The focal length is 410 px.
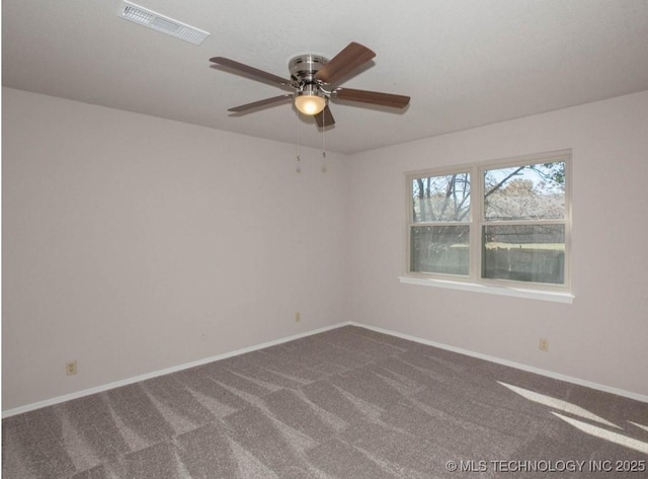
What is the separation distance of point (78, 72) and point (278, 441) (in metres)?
3.00

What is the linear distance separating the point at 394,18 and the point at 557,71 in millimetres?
1460

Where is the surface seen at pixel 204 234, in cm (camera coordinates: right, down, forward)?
(-129, -5, 434)

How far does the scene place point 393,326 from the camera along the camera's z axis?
530cm

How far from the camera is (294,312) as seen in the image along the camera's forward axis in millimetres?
5199

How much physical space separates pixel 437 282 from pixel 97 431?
3.65m

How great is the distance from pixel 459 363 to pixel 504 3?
10.9ft

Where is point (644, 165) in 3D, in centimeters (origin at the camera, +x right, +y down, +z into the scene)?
(266, -61, 337)

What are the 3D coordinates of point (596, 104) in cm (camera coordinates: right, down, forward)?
(242, -119, 359)

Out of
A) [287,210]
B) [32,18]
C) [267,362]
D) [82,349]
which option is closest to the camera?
[32,18]

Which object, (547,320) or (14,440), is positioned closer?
(14,440)

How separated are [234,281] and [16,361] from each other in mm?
2042

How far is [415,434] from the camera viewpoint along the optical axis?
9.54ft

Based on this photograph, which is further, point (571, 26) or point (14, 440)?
point (14, 440)

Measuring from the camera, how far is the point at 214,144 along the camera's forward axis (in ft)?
14.4

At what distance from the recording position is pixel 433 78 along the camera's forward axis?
10.0 ft

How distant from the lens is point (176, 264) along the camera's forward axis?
415cm

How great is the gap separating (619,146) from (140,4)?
379cm

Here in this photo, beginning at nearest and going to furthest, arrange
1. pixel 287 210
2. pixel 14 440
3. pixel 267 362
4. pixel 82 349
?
pixel 14 440 → pixel 82 349 → pixel 267 362 → pixel 287 210

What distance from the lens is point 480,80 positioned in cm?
310

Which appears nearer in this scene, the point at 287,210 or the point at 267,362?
the point at 267,362

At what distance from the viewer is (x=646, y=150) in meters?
3.35

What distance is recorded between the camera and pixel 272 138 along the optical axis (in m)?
4.82
